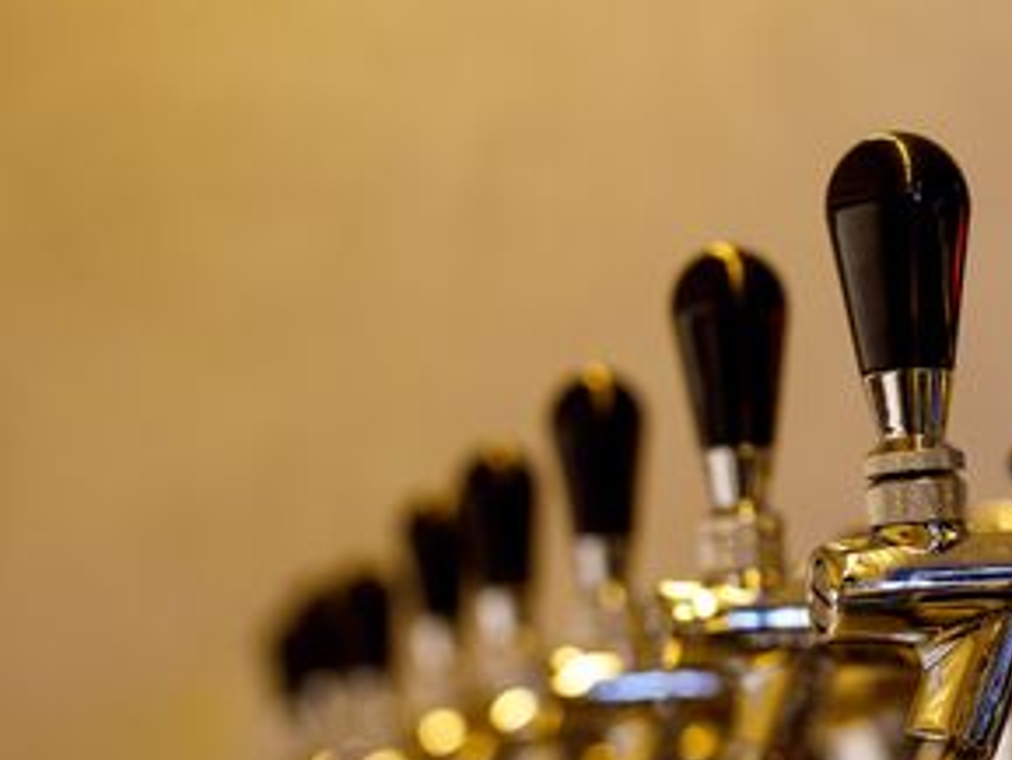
Operator: dist the knob near (901, 250) to the beer tap near (936, 541) in meters? Reply in plain English.
Robot: They're about 0.075 m apart.
Operator: Under 2 m from the camera, the knob near (901, 250)?
Robot: Yep
Operator: What's the distance to the beer tap near (936, 541) from the camera position in meters? Reply in plain English.
Robot: Close to 1.154 m.
Operator: Say the depth of point (943, 253). [meters] Reply in plain English.
Robot: Around 1.163 m.
Operator: What's the depth of point (894, 295) in this frame in meters? Reply in plain English.
Robot: It's roughly 1.163 m from the lens.
Operator: Give me the range from the camera to point (901, 418). [meters] Reply in plain English.
Robot: Around 1.173 m.
